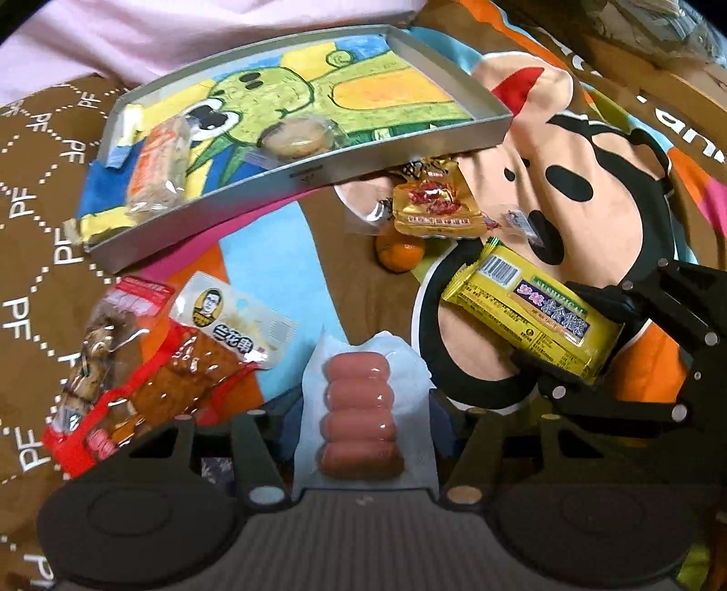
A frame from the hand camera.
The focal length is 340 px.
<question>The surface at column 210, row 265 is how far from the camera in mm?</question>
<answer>203 mm</answer>
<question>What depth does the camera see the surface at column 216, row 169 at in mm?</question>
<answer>237 mm</answer>
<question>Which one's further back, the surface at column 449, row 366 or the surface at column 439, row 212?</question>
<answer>The surface at column 439, row 212</answer>
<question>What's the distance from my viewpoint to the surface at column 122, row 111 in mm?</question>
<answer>251 mm</answer>
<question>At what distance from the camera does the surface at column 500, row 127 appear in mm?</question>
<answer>232 mm</answer>
